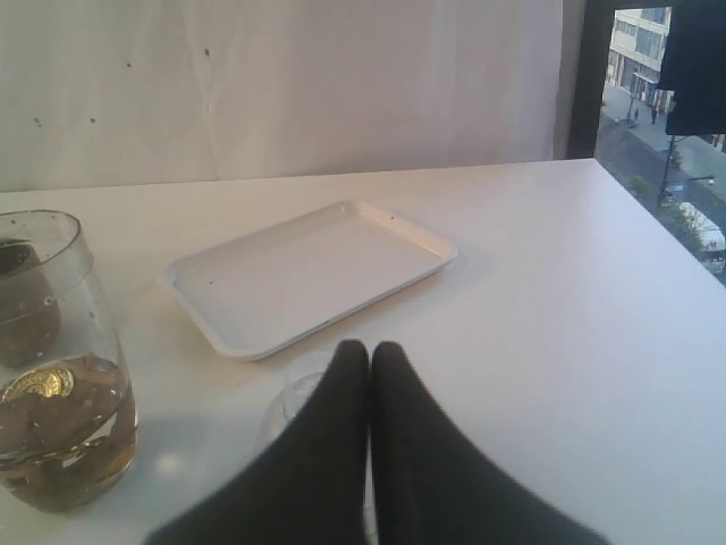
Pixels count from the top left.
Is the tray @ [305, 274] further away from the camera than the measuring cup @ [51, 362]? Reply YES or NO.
YES
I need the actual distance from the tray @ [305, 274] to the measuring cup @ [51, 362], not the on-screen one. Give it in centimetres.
26.9 centimetres
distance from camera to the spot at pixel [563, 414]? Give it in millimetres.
350 millimetres
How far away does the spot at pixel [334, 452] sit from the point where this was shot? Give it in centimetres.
7.5 centimetres
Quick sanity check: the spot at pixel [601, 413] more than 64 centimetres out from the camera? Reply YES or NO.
NO
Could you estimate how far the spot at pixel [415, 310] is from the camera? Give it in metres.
0.459 metres
